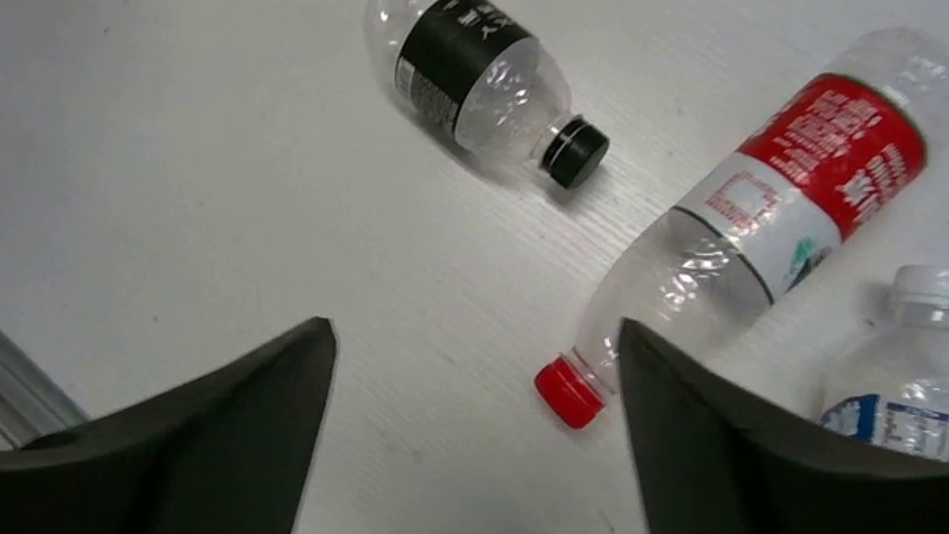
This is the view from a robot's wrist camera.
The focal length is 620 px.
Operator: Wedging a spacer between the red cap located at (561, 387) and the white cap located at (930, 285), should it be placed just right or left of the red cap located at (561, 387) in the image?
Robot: Right
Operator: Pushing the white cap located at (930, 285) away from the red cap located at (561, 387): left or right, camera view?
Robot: Right
